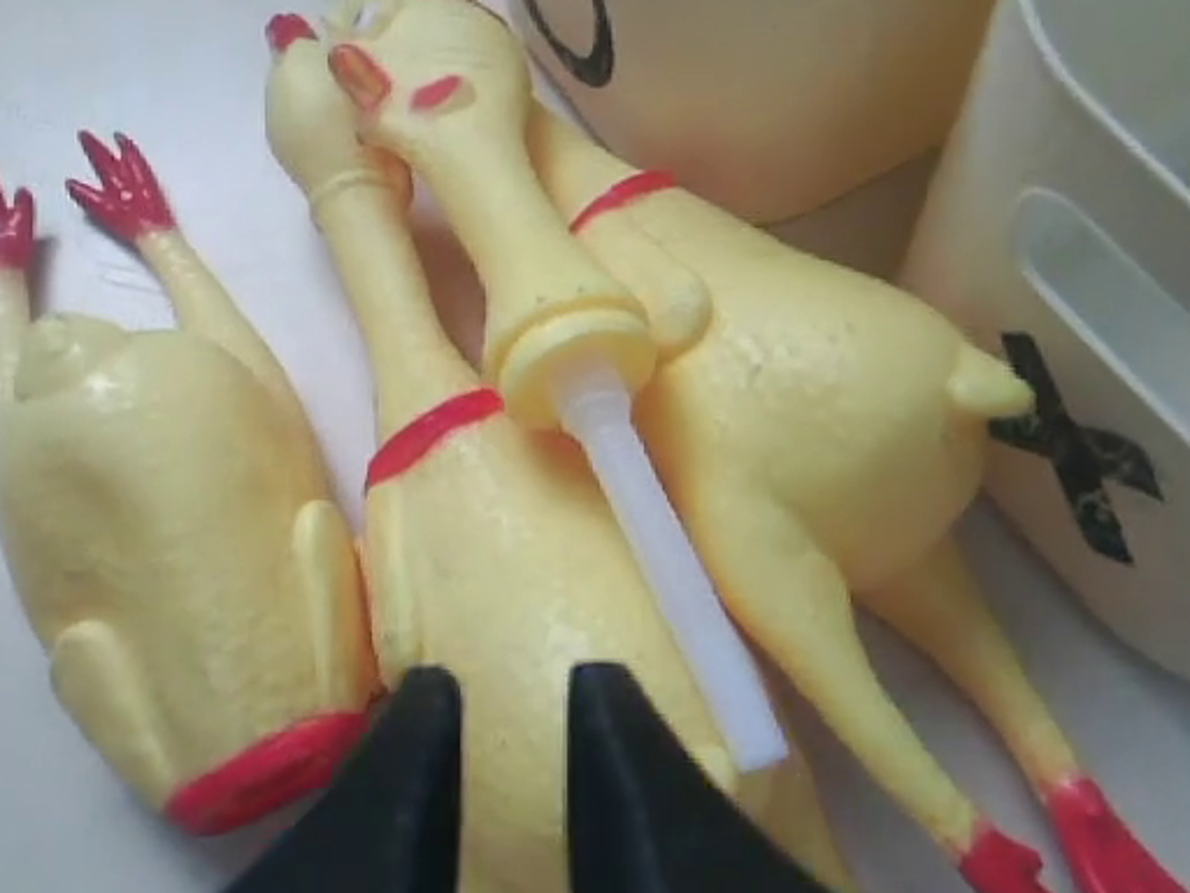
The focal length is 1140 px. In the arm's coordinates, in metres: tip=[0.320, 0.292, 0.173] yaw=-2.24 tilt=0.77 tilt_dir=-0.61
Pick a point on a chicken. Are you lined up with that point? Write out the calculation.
Chicken: at (175, 536)
Going straight down, the gripper lands at: (542, 854)
Offset right in the picture ≈ -0.085 m
Offset up in the picture ≈ 0.068 m
Picture right, in the arm's axes = (cos(yaw), sin(yaw)) = (cos(-2.24), sin(-2.24)) = (-0.620, -0.784)
Picture up, in the arm's axes = (-sin(yaw), cos(yaw)) = (0.784, -0.620)
Move = offset right × picture right + offset up × picture up = -0.085 × (-0.620, -0.784) + 0.068 × (0.784, -0.620) = (0.106, 0.024) m
Target = tip + move = (0.320, 0.292) + (0.106, 0.024) = (0.426, 0.316) m
Distance to move = √(0.106² + 0.024²) = 0.109 m
Lined up (within 0.02 m)? 0.109 ≥ 0.02, so no
